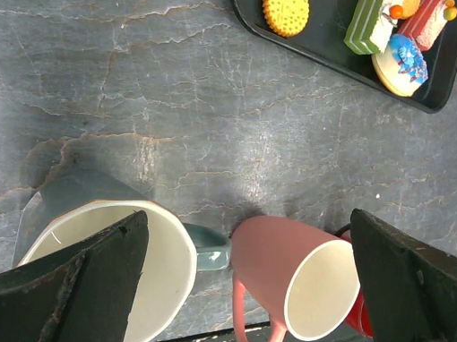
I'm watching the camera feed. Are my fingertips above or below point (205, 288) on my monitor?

above

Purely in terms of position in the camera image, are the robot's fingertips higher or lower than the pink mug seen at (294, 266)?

higher

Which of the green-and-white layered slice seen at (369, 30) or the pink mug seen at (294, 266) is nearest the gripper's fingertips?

pink mug

